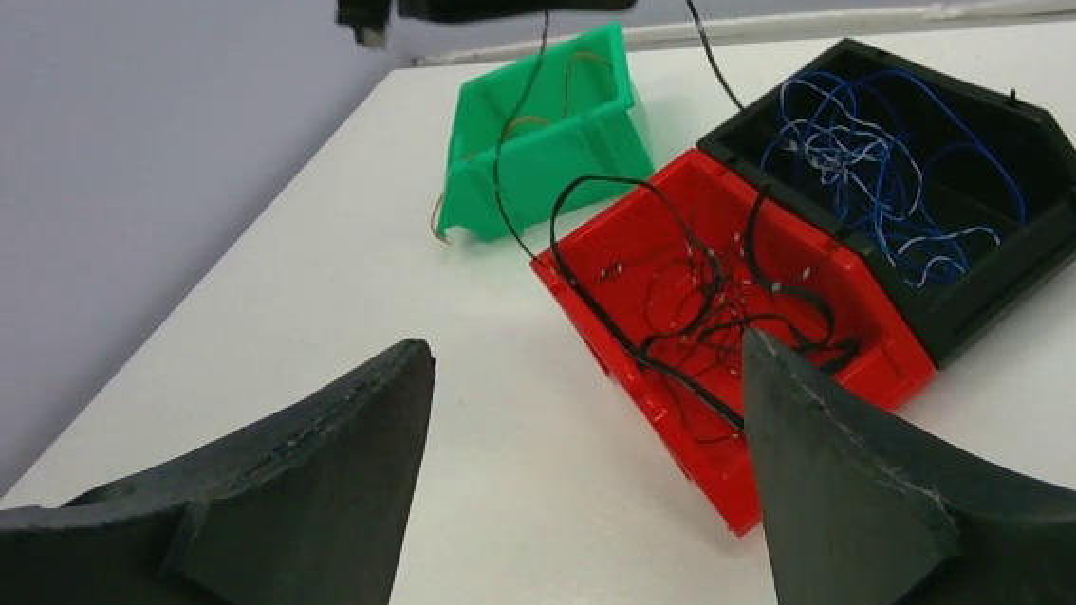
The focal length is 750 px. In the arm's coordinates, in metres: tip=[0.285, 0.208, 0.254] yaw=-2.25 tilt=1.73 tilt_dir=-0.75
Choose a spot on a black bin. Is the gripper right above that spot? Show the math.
Black bin: at (1018, 241)
Spot straight below the gripper: below the image
Gap right in the image ≈ 0.140 m
Gap up in the image ≈ 0.174 m
Image right, in the arm's axes = (cos(yaw), sin(yaw)) = (cos(-2.25), sin(-2.25)) = (-0.628, -0.778)
Image up, in the arm's axes = (-sin(yaw), cos(yaw)) = (0.778, -0.628)
Move = gap right × image right + gap up × image up = 0.140 × (-0.628, -0.778) + 0.174 × (0.778, -0.628) = (0.047, -0.218) m
New position = tip + move = (0.285, 0.208) + (0.047, -0.218) = (0.332, -0.010) m
Length of the move = √(0.047² + (-0.218)²) = 0.223 m
Lined up (within 0.02 m)? 0.223 ≥ 0.02, so no
